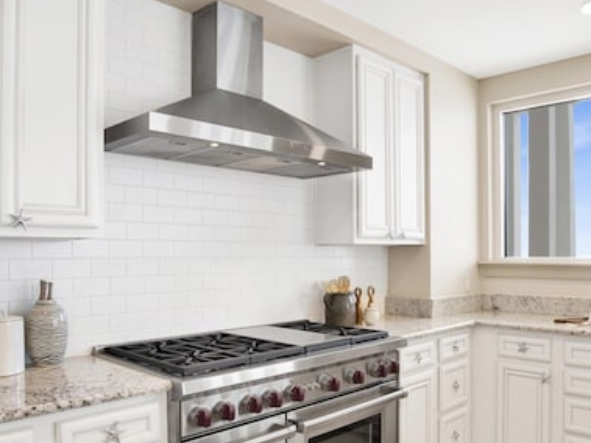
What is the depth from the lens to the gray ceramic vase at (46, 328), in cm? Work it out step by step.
Edge pixels: (43, 279), (46, 365)
Physical size across the line of sight ≈ 33.3 cm
Size in the image = √((46 - 43)² + (365 - 279)²) = 86 px
Focal length ≈ 560 px
Distance = focal length × physical size / size in the image = 560 × 33.3 / 86 = 216.8 cm
